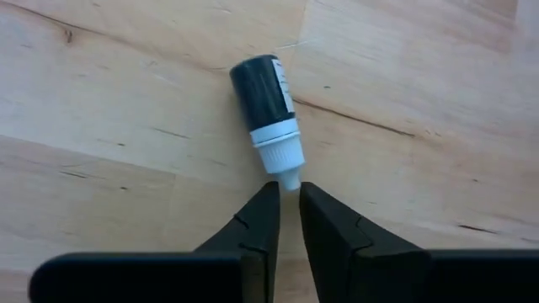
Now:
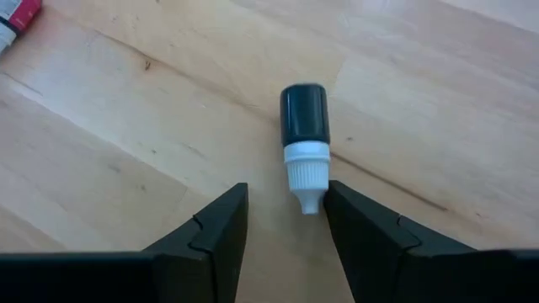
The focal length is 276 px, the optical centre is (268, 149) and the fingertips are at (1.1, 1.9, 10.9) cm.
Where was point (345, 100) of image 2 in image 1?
[315, 47]
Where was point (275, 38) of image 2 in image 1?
out of view
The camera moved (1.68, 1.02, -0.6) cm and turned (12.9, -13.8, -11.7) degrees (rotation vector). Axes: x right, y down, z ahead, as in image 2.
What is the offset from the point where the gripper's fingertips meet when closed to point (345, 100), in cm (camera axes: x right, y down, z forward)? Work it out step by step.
Match in image 1: (315, 47)
Lens distortion: small
Without the rotation = (315, 47) rotated by (-12.9, 13.8, 11.7) degrees = (398, 126)
Shift in x = 398 - 345 = 53 px
Pixels from centre = 398 - 268 = 130 px
Depth = (focal length × move right - pixels from centre × move ahead) / shift = (276 × 1.68 - 130 × (-0.6)) / 53 = (463.68 - (-78)) / 53 = 541.68 / 53 = 10.2 cm
Right of the camera = (x - centre x) × depth / focal length = (345 - 268) × 10.2 / 276 = 2.8 cm
Down from the camera = (y - centre y) × depth / focal length = (100 - 149) × 10.2 / 276 = -1.8 cm
From the fingertips = (right, down, depth) - fingertips = (2.8, -1.8, 10.2) - (1.1, 1.9, 10.9) = (1.7, -3.7, -0.7) cm
Would the fingertips close on that exact spot? no
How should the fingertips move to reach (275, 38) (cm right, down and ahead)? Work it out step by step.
Match in image 1: out of view, so can't triangulate
Depth ≈ 10.9 cm
Right of the camera = (x - centre x) × depth / focal length = (275 - 268) × 10.9 / 276 = 0.3 cm
Down from the camera = (y - centre y) × depth / focal length = (38 - 149) × 10.9 / 276 = -4.4 cm
From the fingertips = (right, down, depth) - fingertips = (0.3, -4.4, 10.9) - (1.1, 1.9, 10.9) = (-0.8, -6.3, 0.0) cm
Would the fingertips close on that exact spot? no
